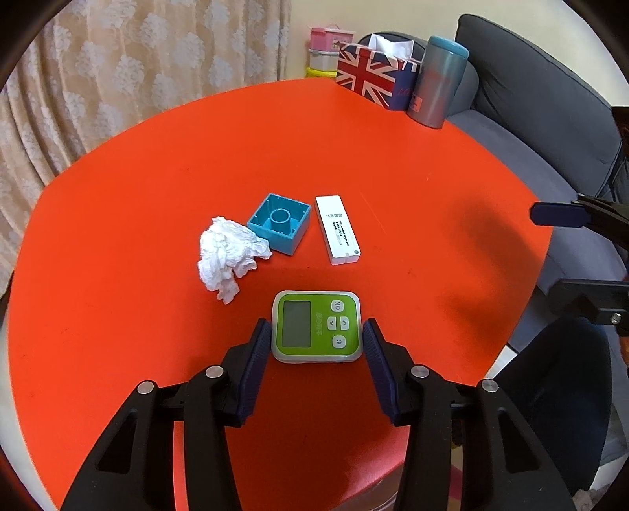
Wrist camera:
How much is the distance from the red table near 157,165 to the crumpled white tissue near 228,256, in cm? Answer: 18.7
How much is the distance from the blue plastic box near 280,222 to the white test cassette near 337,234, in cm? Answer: 4.0
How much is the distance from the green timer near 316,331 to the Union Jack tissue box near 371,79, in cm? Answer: 41.1
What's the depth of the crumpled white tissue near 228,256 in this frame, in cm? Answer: 12.8
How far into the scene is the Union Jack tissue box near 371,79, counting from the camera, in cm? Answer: 31.3
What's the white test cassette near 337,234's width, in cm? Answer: 2.1
